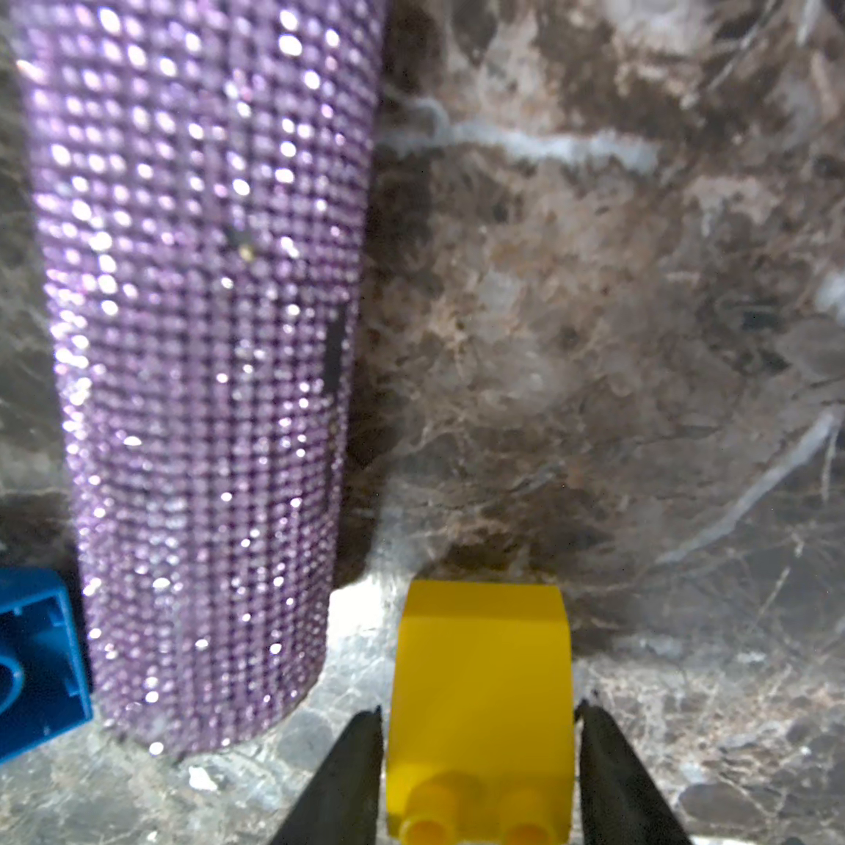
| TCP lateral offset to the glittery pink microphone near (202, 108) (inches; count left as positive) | +1.1 |
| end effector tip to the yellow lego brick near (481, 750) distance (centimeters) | 1.3 |
